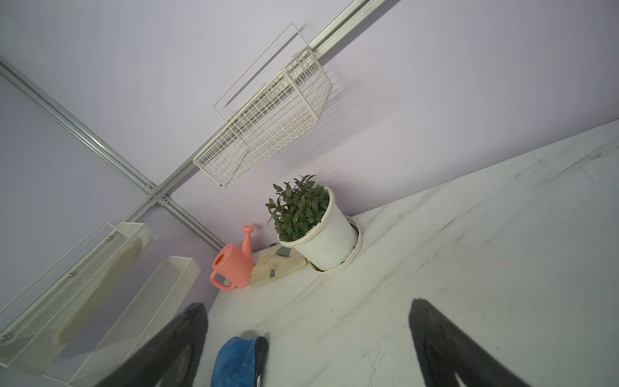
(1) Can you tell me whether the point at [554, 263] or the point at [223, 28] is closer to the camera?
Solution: the point at [554, 263]
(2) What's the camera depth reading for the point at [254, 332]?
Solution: 56.7 cm
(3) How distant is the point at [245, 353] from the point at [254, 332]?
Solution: 6.9 cm
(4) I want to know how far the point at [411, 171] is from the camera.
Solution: 52.9 cm
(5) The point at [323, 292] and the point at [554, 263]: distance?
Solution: 39.1 cm
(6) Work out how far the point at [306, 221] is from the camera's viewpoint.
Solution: 47.6 cm
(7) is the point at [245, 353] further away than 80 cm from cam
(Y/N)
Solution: N
